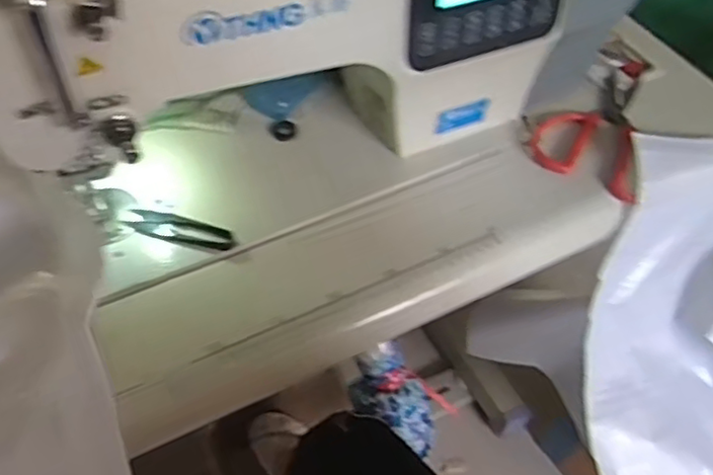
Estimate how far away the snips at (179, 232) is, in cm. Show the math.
Endpoints: (128, 211), (238, 242)
Physical size ≈ 9.7 cm
Size in pixels = √((238 - 128)² + (242 - 211)²) = 114 px
Focal length ≈ 650 px
Depth = focal length · physical size / size in pixels = 650 · 9.7 / 114 = 55.3 cm
